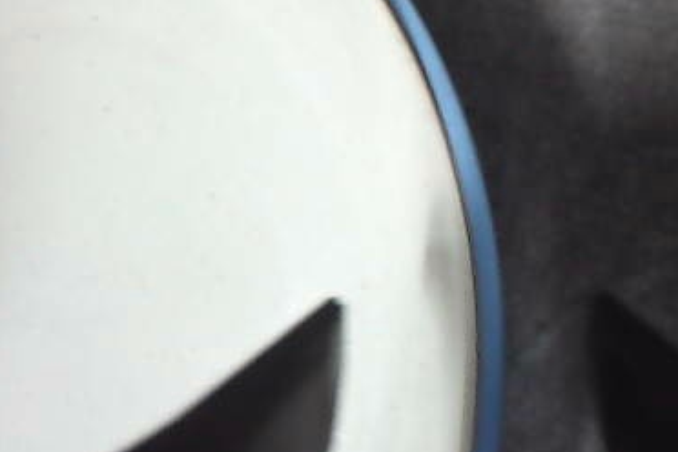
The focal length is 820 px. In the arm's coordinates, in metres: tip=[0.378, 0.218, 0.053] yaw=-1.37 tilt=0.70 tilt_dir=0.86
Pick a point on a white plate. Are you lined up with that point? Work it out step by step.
White plate: pixel (102, 112)
Spot straight below the gripper: (478, 322)
Gap right in the picture: about -0.088 m
Gap up in the picture: about 0.039 m
Picture right, in the arm's axes = (cos(yaw), sin(yaw)) = (cos(-1.37), sin(-1.37)) = (0.199, -0.980)
Picture up, in the arm's axes = (-sin(yaw), cos(yaw)) = (0.980, 0.199)
Move = gap right * picture right + gap up * picture up = -0.088 * (0.199, -0.980) + 0.039 * (0.980, 0.199) = (0.021, 0.094) m
Target = tip + move = (0.378, 0.218) + (0.021, 0.094) = (0.399, 0.312) m
Length of the move = sqrt(0.021^2 + 0.094^2) = 0.096 m
Lined up (within 0.02 m)? 0.096 >= 0.02, so no
